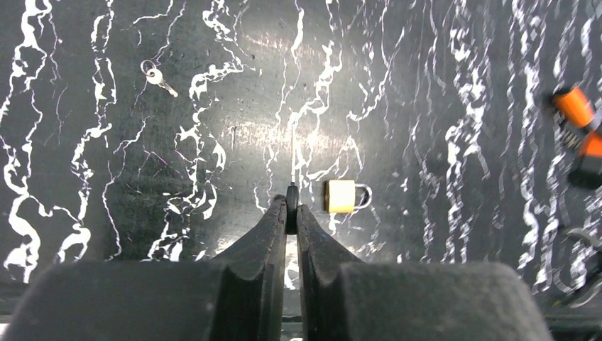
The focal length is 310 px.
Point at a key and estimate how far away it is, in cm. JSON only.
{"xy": [155, 79], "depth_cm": 30.3}
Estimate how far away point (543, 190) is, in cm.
44.6
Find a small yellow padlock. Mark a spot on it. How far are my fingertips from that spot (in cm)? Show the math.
Where the fingertips would meet: pixel (290, 210), depth ≈ 14.9 cm
Small yellow padlock: pixel (339, 195), depth ≈ 34.2 cm
Forward = object depth - fingertip depth = 34.2 - 14.9 = 19.3 cm
Right of the fingertips ≈ 5.2 cm
Down from the fingertips ≈ 0.7 cm
Total distance = √(forward² + right² + down²) = √(19.3² + 5.2² + 0.7²) = 20.0 cm
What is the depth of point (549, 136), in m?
0.452
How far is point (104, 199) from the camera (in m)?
0.289
